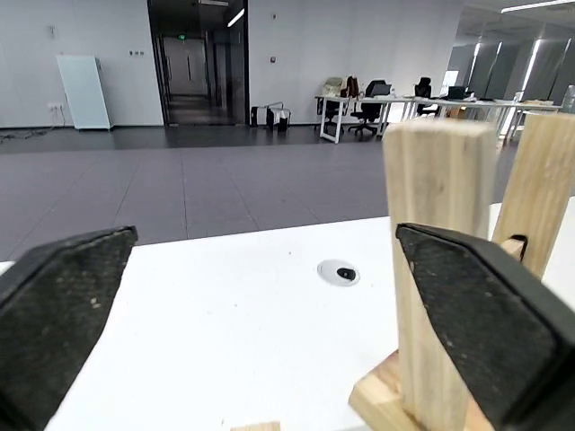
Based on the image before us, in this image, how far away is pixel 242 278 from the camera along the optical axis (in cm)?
36.3

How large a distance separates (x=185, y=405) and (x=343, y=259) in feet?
0.894

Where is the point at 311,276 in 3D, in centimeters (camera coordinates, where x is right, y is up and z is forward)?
(3.6, -6.8, 37.3)

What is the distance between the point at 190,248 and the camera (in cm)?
42.1

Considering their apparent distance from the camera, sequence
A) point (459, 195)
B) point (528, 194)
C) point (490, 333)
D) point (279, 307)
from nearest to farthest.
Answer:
point (490, 333) → point (459, 195) → point (528, 194) → point (279, 307)

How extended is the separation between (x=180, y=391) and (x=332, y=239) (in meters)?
0.311

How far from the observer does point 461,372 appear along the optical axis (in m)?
0.069

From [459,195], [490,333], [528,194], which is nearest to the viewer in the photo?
[490,333]

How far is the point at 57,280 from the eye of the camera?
2.48 inches

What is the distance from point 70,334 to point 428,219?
13.3 centimetres

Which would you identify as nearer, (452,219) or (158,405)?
(452,219)

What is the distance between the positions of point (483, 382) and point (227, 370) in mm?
233

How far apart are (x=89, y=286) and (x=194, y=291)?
278 mm

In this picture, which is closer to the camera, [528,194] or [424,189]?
[424,189]

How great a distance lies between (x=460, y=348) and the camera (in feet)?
0.226

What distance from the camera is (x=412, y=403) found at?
7.28 inches

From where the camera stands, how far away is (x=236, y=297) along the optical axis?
1.087 ft

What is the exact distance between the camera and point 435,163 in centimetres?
11.3

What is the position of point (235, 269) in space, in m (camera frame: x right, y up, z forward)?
(-0.069, -0.061, 0.378)

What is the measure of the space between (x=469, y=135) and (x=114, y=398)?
0.299 meters

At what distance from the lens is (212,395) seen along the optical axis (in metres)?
0.229

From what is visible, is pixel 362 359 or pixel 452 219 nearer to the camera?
pixel 452 219

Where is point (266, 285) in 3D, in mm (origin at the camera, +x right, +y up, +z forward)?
(-25, -77, 354)
